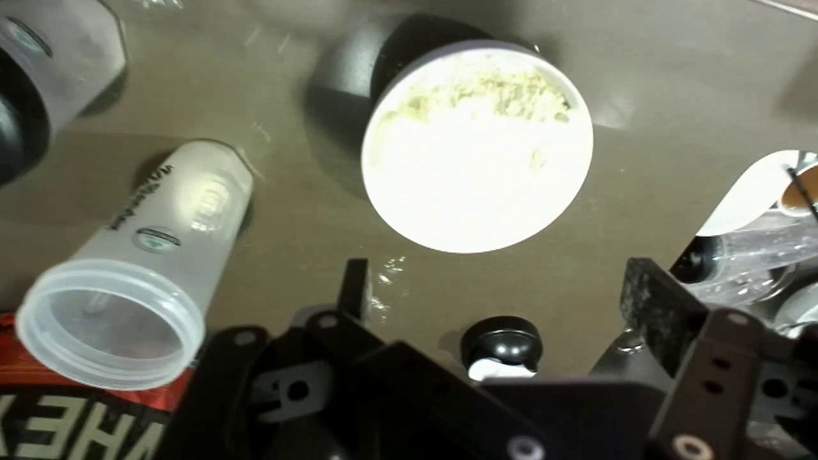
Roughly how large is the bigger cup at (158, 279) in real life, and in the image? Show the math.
Real size: about 18.3 cm
Edge pixels: (58, 372), (250, 195)
Size in pixels = sqrt((250 - 58)^2 + (372 - 195)^2) = 261 px
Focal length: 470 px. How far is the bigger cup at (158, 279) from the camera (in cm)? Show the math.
Distance = focal length * real size / size in pixels = 470 * 18.3 / 261 = 33.0 cm
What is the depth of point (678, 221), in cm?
45.9
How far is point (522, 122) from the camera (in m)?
0.332
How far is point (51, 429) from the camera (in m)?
0.410
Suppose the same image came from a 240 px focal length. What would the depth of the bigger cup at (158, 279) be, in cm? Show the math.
Distance = focal length * real size / size in pixels = 240 * 18.3 / 261 = 16.8 cm
